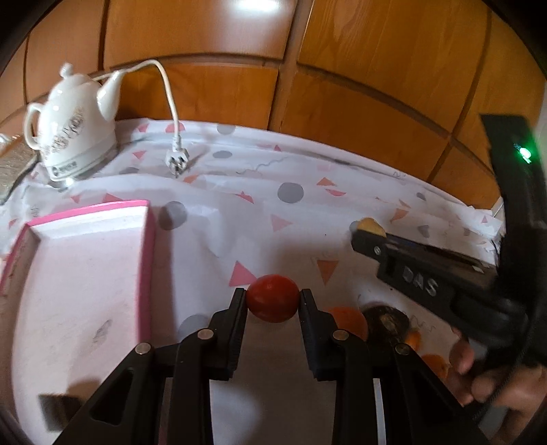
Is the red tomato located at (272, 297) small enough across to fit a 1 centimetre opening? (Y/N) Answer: N
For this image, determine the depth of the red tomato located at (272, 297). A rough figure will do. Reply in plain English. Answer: From the viewpoint of this photo, the red tomato located at (272, 297) is 11 centimetres away.
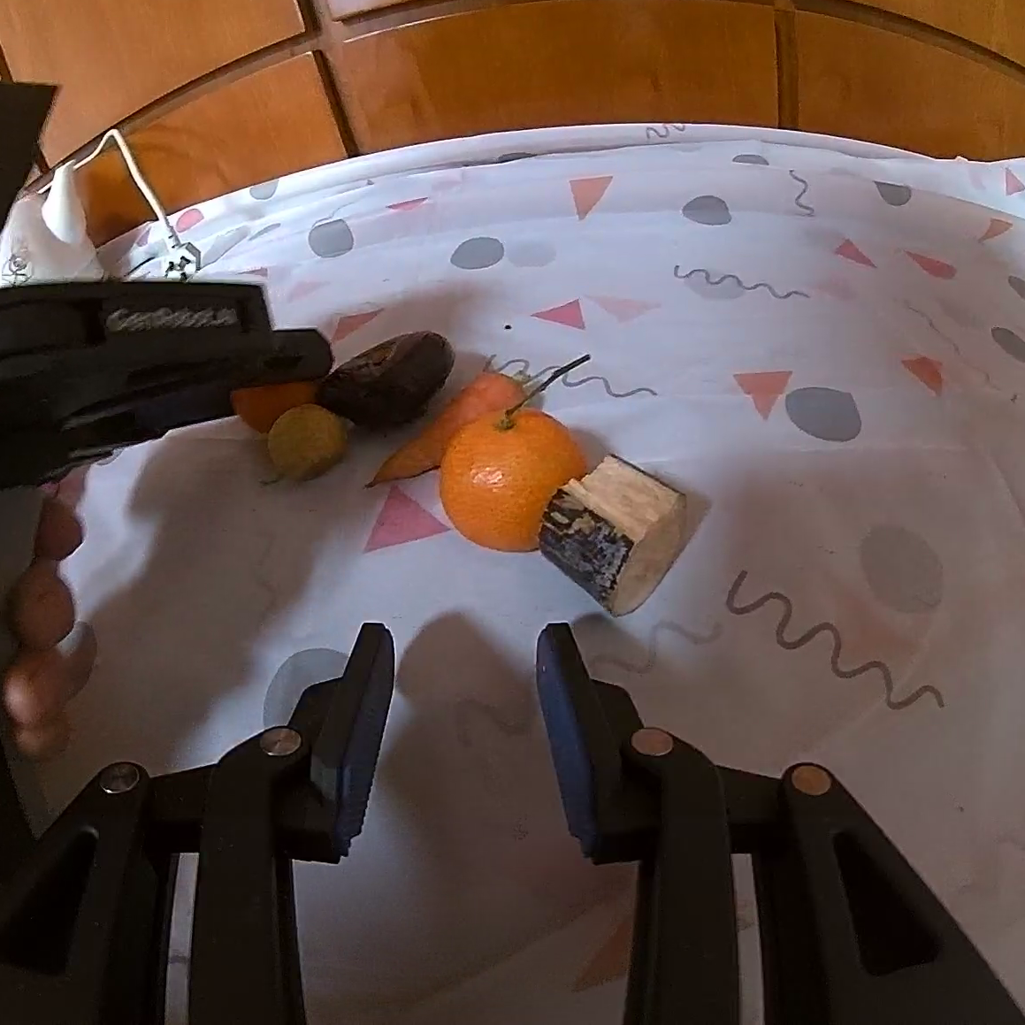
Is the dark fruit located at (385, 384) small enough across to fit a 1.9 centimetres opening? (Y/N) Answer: N
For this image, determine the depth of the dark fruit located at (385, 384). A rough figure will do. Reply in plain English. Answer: From the viewpoint of this photo, the dark fruit located at (385, 384) is 18 centimetres away.
